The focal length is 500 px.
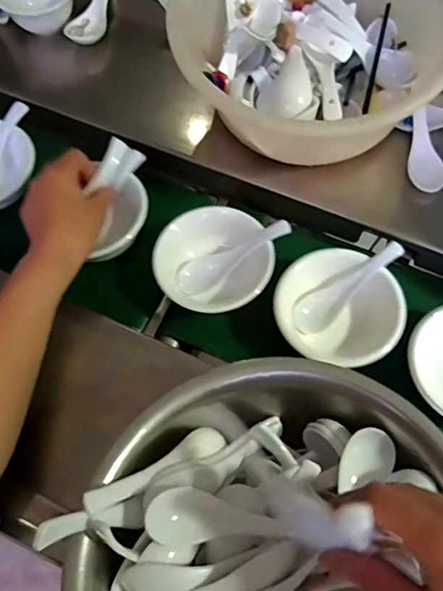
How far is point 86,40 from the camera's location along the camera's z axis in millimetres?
616

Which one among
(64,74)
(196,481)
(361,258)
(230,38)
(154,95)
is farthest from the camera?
(154,95)

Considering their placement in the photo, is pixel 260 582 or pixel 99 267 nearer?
pixel 260 582

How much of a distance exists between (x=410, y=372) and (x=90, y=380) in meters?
0.292

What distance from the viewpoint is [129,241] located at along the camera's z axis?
501 millimetres

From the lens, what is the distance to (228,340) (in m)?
0.482

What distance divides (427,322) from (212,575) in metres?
0.279

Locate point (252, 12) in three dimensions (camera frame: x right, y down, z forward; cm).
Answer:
(3.3, -29.2, 54.4)

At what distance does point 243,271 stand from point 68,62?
0.364 m

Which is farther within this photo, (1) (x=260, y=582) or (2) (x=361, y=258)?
(2) (x=361, y=258)

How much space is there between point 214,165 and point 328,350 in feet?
0.774

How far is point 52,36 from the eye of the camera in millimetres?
623

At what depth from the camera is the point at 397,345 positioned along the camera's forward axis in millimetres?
432

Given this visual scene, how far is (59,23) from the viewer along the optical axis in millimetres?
616

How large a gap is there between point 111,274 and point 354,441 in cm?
31.8

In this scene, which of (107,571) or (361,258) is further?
(361,258)

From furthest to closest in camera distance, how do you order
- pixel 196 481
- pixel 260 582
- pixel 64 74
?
pixel 64 74 > pixel 196 481 > pixel 260 582

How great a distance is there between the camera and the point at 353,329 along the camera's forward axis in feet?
1.535

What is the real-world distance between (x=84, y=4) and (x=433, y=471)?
0.626 metres

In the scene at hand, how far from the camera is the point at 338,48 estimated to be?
515mm

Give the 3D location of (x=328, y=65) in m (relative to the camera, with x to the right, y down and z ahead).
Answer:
(0.109, -0.231, 0.522)

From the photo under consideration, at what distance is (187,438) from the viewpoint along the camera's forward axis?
34.3cm

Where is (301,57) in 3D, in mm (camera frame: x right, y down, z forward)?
(81, -236, 518)
